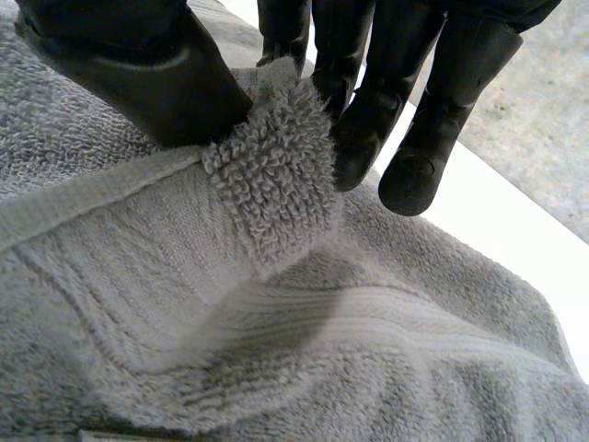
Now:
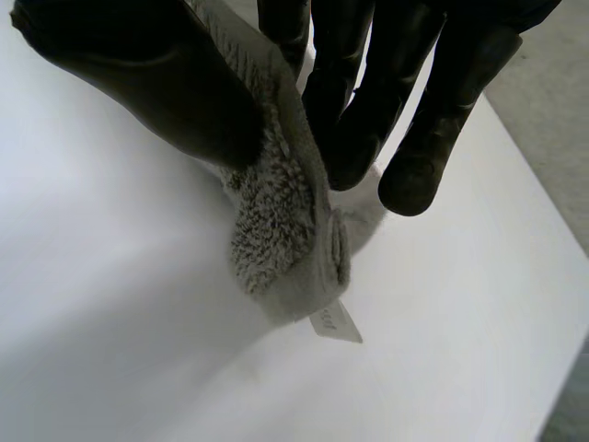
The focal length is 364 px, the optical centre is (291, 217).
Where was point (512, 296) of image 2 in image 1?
out of view
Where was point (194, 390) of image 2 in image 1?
out of view
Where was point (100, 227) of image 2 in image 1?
out of view
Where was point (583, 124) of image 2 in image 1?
out of view
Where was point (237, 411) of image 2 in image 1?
out of view
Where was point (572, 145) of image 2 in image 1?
out of view
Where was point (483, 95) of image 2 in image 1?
[477, 156]
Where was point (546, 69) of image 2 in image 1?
[540, 115]
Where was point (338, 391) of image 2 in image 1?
out of view
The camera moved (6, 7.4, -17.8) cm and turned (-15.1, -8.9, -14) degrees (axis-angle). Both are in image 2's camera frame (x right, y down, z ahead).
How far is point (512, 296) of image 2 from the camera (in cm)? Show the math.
In image 1: out of view, so can't triangulate
Depth by eye ≈ 48.6 cm
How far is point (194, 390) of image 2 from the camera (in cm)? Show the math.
In image 1: out of view, so can't triangulate
Depth by eye ≈ 25.6 cm
